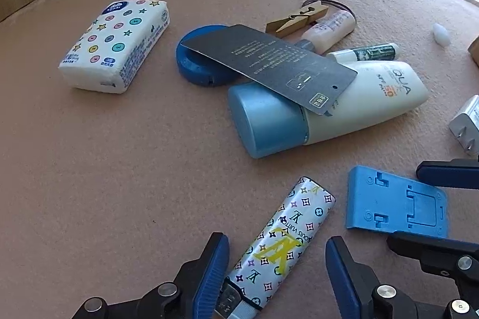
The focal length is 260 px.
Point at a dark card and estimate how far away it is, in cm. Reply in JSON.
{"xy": [312, 80], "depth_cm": 13.1}
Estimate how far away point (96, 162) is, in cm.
12.6
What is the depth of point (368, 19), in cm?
21.2
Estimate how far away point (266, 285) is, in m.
0.112
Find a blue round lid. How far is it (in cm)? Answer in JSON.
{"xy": [272, 124], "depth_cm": 12.2}
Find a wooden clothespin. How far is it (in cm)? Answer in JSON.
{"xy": [312, 12], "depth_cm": 17.9}
